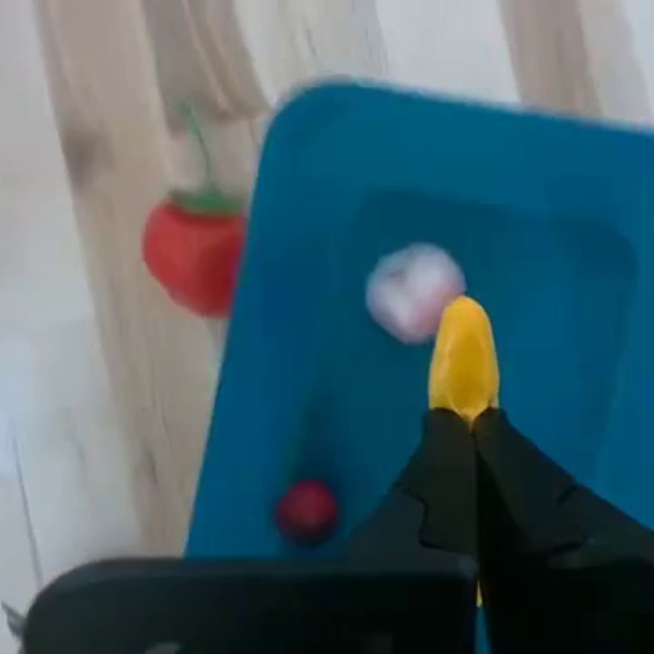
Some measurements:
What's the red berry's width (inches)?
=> approximately 0.9 inches
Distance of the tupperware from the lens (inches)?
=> approximately 8.2 inches
